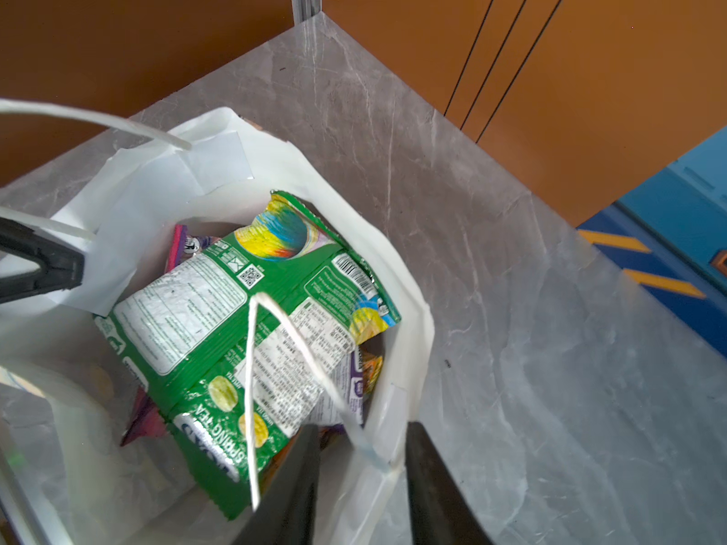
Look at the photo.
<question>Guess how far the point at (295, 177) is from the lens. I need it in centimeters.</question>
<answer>20.7 centimeters</answer>
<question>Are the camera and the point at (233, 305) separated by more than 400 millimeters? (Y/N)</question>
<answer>N</answer>
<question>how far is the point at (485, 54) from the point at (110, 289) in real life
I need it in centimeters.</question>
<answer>49.5 centimeters</answer>
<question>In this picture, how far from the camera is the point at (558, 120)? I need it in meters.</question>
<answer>0.405 meters</answer>
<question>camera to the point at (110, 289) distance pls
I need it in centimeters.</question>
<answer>17.9 centimeters</answer>
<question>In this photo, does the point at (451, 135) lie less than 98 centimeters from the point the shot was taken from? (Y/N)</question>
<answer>Y</answer>
